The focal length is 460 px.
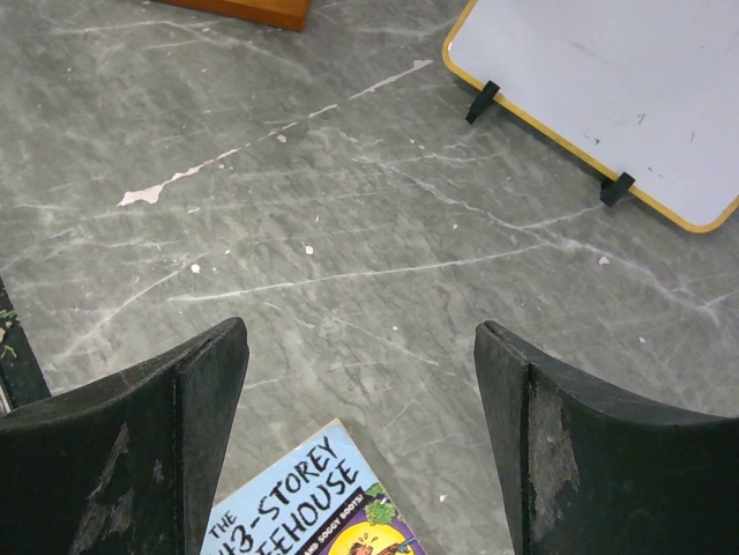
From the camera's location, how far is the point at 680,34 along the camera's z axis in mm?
378

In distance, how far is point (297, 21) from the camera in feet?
1.443

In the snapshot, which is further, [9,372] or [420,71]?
[420,71]

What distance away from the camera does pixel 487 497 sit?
13.55 inches

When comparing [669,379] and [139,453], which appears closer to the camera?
[139,453]

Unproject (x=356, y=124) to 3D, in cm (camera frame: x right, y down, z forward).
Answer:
(-2.1, -14.2, 42.9)

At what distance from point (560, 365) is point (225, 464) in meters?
0.301

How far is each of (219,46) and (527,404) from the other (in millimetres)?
461

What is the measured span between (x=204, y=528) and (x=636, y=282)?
41.2 centimetres

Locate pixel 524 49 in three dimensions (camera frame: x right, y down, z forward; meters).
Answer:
(0.133, -0.203, 0.408)

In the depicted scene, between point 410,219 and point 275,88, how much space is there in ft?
0.598

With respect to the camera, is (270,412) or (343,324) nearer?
(270,412)

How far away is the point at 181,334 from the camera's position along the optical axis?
1.171ft

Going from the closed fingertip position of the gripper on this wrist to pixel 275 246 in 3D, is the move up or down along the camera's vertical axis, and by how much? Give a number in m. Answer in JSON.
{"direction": "up", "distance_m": 0.040}

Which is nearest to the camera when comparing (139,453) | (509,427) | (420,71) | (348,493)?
(139,453)

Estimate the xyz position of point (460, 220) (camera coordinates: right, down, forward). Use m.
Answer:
(0.074, -0.049, 0.410)

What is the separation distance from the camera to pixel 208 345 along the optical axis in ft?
0.370

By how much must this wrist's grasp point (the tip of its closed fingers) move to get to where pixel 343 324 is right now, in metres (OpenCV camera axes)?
(-0.025, 0.024, 0.223)

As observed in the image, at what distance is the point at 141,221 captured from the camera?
1.249ft

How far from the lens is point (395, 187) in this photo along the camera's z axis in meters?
0.414

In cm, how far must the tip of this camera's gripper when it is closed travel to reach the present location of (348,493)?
21.3

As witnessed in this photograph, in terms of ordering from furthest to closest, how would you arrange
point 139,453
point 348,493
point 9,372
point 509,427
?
point 9,372
point 348,493
point 509,427
point 139,453

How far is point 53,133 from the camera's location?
39.7 centimetres

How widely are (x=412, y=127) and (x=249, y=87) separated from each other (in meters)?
0.160

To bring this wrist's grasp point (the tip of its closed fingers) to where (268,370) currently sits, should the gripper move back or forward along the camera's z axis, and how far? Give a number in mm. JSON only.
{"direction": "forward", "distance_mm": 206}

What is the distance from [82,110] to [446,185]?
337mm

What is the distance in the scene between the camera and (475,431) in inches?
14.08
